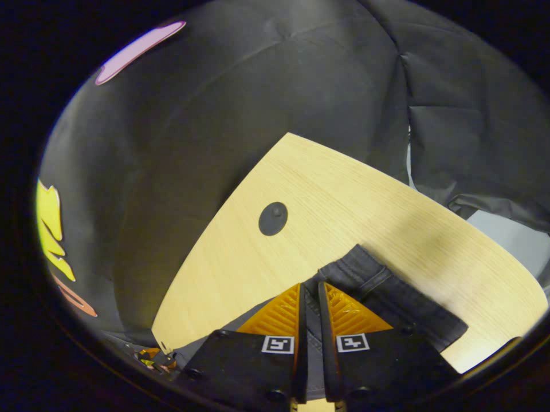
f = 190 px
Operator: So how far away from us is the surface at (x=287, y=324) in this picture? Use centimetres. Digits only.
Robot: 7.8
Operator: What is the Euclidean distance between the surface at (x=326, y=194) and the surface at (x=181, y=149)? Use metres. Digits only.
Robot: 0.243
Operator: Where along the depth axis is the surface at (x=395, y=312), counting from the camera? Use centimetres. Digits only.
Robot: 10.2
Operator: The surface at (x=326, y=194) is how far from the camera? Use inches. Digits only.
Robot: 8.9
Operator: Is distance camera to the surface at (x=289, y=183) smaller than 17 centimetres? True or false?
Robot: false
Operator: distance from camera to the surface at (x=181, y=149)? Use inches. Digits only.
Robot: 10.4
